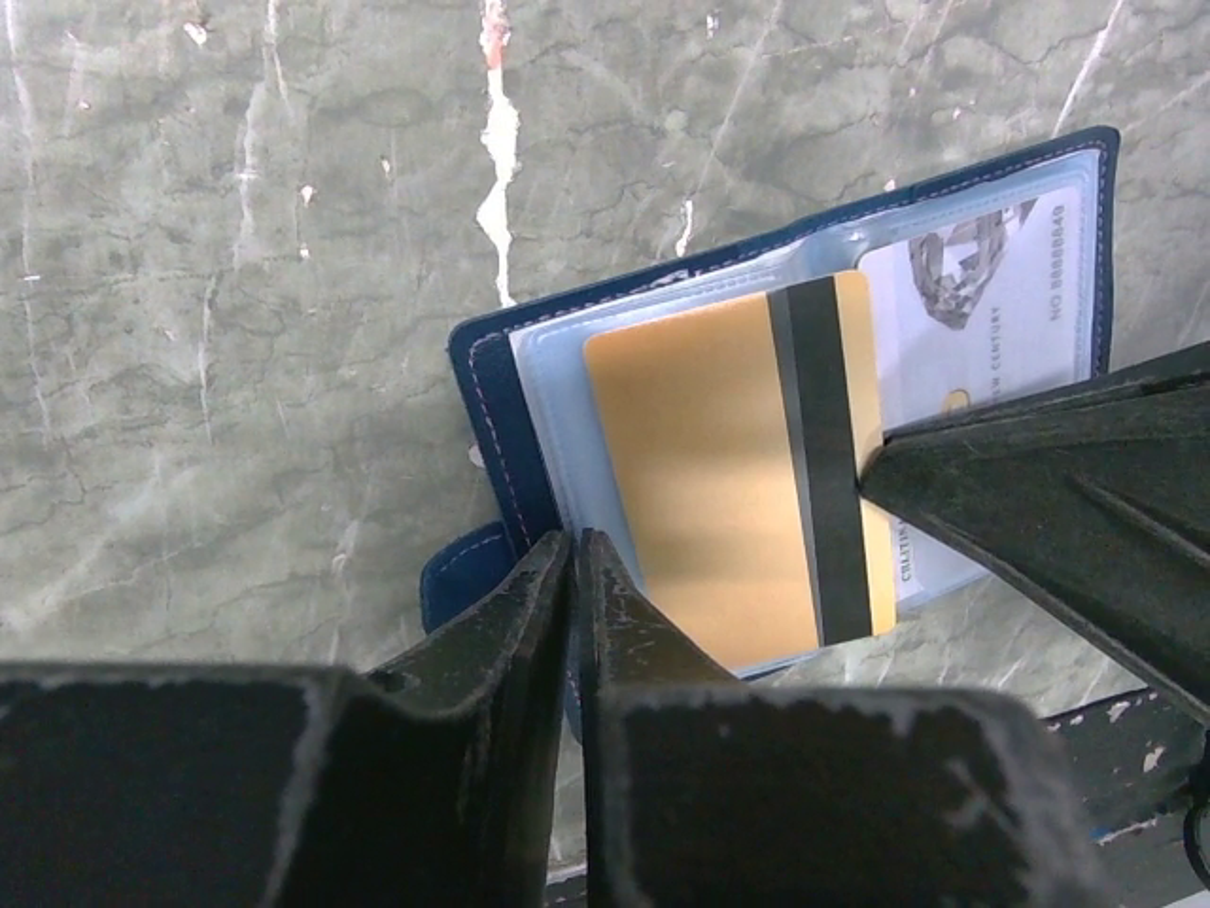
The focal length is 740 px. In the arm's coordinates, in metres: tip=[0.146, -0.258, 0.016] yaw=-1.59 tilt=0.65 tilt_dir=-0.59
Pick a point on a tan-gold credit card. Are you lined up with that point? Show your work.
Tan-gold credit card: at (700, 475)
Spot straight below the gripper: (591, 532)
Offset right in the image ~ 0.018 m
Offset up in the image ~ 0.014 m
Image right, in the arm's axes = (cos(yaw), sin(yaw)) = (cos(-1.59), sin(-1.59)) = (-0.019, -1.000)
Image up, in the arm's axes = (-sin(yaw), cos(yaw)) = (1.000, -0.019)
Move = offset right * image right + offset up * image up = 0.018 * (-0.019, -1.000) + 0.014 * (1.000, -0.019) = (0.014, -0.018) m
New position = tip + move = (0.146, -0.258) + (0.014, -0.018) = (0.160, -0.276) m
Distance to move = sqrt(0.014**2 + (-0.018)**2) = 0.023 m
Lined up (within 0.02 m)? 0.023 >= 0.02, so no
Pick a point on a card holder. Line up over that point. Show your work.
Card holder: at (486, 388)
Spot straight below the gripper: (591, 532)
Offset right in the image ~ -0.022 m
Offset up in the image ~ 0.034 m
Image right, in the arm's axes = (cos(yaw), sin(yaw)) = (cos(-1.59), sin(-1.59)) = (-0.019, -1.000)
Image up, in the arm's axes = (-sin(yaw), cos(yaw)) = (1.000, -0.019)
Move = offset right * image right + offset up * image up = -0.022 * (-0.019, -1.000) + 0.034 * (1.000, -0.019) = (0.034, 0.021) m
New position = tip + move = (0.146, -0.258) + (0.034, 0.021) = (0.180, -0.237) m
Distance to move = sqrt(0.034**2 + 0.021**2) = 0.040 m
Already lined up (within 0.02 m)? 0.040 >= 0.02, so no
